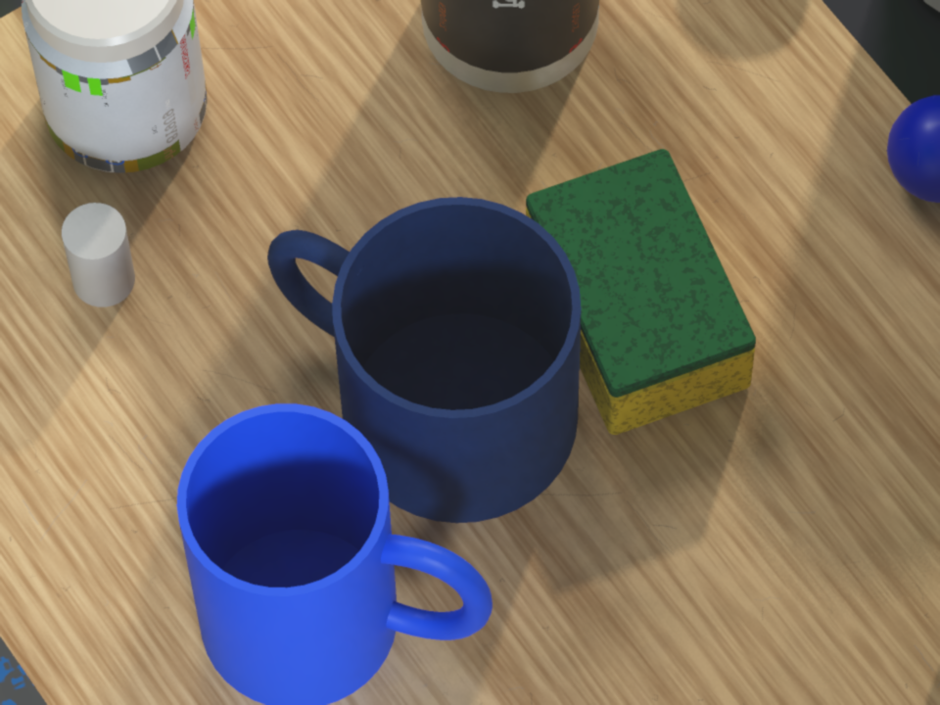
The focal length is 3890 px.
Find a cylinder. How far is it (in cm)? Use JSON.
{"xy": [98, 255], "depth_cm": 140.6}
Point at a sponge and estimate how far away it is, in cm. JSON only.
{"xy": [646, 292], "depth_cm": 139.6}
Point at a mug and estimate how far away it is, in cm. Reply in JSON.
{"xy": [301, 530], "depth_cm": 139.3}
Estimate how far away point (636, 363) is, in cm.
138.3
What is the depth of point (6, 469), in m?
1.41
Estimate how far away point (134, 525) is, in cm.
139.9
